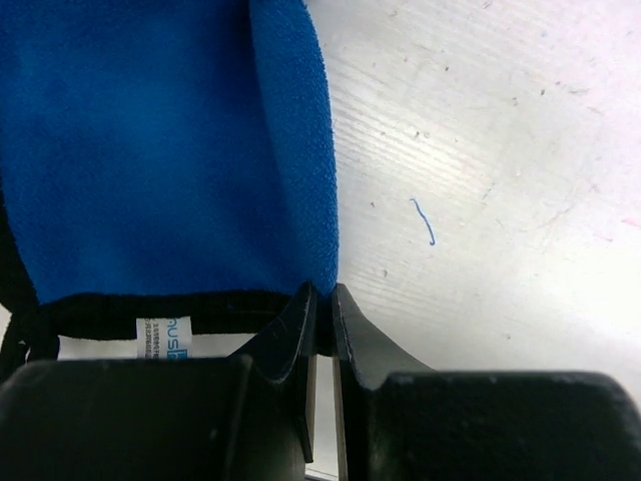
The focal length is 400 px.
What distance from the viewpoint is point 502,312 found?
7.57 inches

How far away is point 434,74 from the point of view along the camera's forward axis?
0.170 meters

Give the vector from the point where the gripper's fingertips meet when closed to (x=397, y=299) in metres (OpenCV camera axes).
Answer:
(0.034, 0.007, 0.036)

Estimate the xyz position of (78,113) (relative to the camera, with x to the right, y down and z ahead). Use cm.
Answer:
(-9.6, -5.1, 14.9)

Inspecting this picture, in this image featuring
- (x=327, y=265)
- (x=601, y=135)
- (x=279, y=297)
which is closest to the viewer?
(x=327, y=265)

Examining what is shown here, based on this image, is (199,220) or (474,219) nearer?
(199,220)

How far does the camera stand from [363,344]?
0.091 metres

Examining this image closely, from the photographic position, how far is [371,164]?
0.571 feet

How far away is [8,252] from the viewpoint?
0.151 m

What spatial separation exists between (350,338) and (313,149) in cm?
7.0

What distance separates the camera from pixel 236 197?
0.517 feet

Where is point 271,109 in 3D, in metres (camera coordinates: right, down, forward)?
(-0.020, -0.048, 0.137)

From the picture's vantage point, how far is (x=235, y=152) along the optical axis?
15.5 centimetres

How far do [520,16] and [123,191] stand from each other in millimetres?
183

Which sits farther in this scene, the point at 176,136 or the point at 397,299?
the point at 397,299

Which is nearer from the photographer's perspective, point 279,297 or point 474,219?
point 279,297

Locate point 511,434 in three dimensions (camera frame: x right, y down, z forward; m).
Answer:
(0.014, 0.015, 0.030)

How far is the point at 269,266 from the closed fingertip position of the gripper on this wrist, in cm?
2.6

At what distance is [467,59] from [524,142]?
46 mm

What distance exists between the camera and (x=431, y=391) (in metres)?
0.032

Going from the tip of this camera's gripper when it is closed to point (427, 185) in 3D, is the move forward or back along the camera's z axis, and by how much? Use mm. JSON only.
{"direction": "forward", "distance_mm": 29}

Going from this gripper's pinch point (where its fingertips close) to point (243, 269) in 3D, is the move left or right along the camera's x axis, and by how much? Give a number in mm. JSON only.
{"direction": "left", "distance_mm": 33}

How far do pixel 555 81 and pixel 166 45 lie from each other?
0.546ft

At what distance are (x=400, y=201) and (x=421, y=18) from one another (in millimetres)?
78

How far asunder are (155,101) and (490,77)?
0.141 m

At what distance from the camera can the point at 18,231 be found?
149 millimetres

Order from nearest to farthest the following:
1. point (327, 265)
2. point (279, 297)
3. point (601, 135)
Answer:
point (327, 265) → point (279, 297) → point (601, 135)
